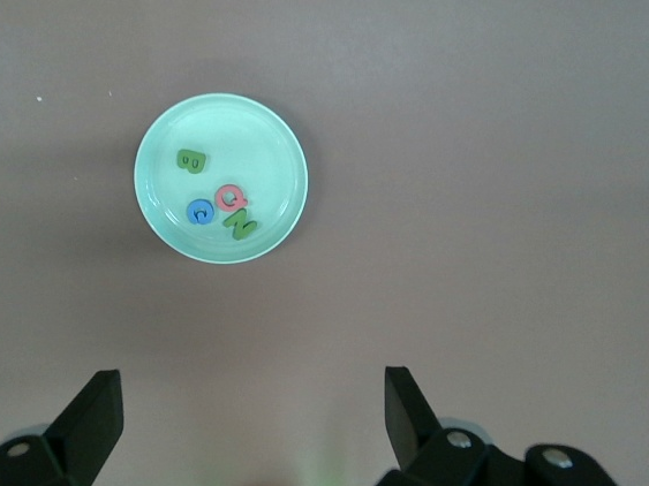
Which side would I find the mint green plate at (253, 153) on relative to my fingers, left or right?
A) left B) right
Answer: A
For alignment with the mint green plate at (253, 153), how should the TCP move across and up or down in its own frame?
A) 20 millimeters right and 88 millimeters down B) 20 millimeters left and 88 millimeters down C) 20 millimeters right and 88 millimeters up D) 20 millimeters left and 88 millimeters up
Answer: D
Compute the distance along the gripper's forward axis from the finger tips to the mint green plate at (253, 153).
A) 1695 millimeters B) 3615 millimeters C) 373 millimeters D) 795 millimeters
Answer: C
